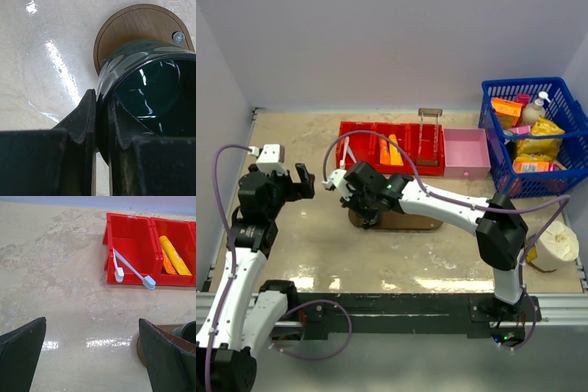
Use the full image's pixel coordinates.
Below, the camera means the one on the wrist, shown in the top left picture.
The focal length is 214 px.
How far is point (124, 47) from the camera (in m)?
0.196
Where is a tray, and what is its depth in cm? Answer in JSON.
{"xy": [138, 25], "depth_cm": 21.0}
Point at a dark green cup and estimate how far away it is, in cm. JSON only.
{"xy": [171, 88], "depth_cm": 20.4}
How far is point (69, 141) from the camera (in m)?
0.040
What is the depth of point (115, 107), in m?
0.107
